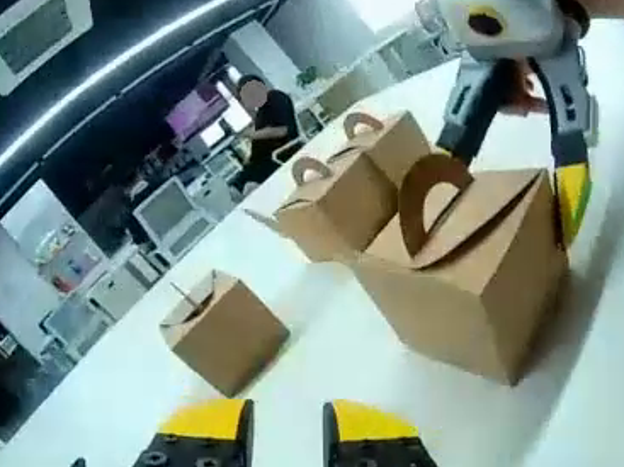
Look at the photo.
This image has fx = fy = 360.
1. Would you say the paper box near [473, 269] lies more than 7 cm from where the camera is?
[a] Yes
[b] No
a
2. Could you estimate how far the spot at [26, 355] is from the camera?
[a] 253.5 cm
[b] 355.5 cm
b
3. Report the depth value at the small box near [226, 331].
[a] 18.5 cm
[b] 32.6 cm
b
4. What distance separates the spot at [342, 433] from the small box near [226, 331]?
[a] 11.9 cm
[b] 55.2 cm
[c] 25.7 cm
c
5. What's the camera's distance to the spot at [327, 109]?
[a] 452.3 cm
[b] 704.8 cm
a
